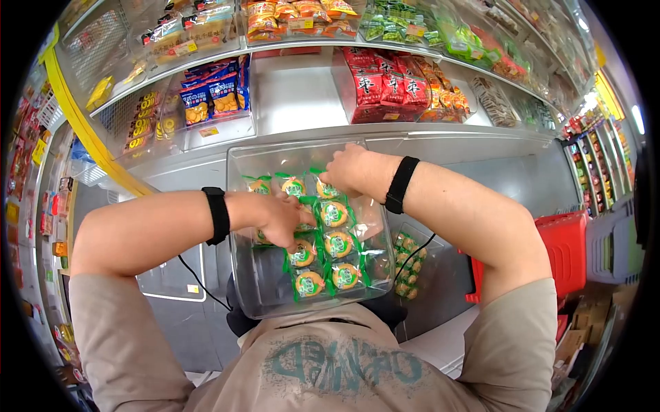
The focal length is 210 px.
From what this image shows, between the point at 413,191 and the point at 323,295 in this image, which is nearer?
the point at 413,191

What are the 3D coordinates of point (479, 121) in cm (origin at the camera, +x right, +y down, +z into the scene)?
(71.1, -35.2, 75.8)

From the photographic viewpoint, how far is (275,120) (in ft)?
1.91

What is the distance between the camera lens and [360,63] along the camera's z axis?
0.50 metres

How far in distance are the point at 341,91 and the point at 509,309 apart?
68.5cm

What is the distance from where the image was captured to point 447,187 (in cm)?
19.7

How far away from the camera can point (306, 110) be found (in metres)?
0.61

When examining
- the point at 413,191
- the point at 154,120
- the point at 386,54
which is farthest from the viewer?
the point at 386,54

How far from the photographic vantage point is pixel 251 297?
35.3 centimetres

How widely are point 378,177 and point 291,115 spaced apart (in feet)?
1.45

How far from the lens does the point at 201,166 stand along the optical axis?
1.649 ft

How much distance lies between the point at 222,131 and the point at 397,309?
673 mm

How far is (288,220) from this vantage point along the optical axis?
0.31 meters

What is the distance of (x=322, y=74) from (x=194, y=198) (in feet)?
2.12

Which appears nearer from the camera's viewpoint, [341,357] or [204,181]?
[341,357]

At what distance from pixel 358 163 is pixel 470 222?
6.20 inches

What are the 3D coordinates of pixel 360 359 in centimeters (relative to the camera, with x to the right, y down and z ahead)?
(4.2, 20.9, 20.8)

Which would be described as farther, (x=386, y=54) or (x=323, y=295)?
(x=386, y=54)

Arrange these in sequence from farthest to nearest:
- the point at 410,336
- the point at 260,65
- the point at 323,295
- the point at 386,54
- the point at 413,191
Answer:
the point at 410,336 > the point at 260,65 > the point at 386,54 > the point at 323,295 > the point at 413,191

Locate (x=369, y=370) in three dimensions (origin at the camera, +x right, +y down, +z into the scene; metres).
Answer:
(0.049, 0.208, 0.186)

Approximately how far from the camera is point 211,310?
2.442 feet

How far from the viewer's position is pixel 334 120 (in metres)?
0.61

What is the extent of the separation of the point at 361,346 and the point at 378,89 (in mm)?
564
